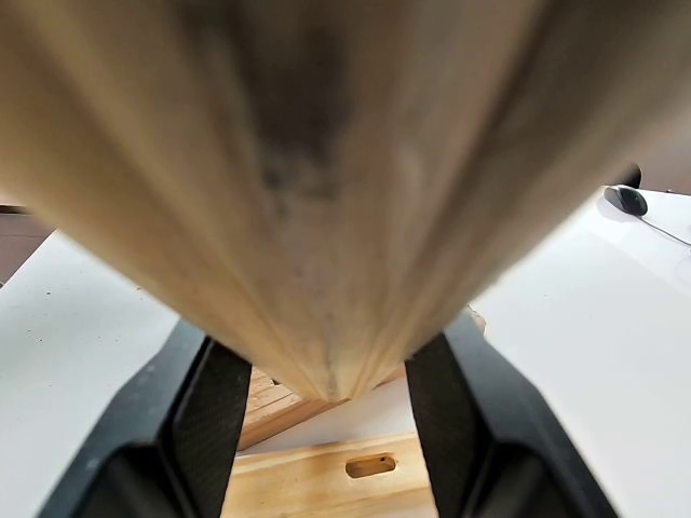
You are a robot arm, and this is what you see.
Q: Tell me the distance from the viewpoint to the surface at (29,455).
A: around 189 mm
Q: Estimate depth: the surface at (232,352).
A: around 77 mm
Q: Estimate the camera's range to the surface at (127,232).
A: around 48 mm
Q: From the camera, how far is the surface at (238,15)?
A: around 36 mm
